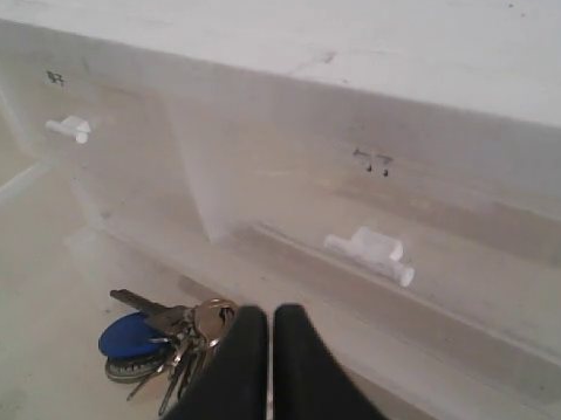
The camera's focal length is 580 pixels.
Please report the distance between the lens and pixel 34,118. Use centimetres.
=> roughly 33 cm
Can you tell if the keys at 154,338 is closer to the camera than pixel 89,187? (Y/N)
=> Y
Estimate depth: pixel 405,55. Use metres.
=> roughly 0.15 m
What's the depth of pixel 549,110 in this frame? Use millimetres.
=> roughly 120 mm
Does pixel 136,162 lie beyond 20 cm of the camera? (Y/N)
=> Y
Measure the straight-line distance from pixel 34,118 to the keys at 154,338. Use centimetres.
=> roughly 15 cm
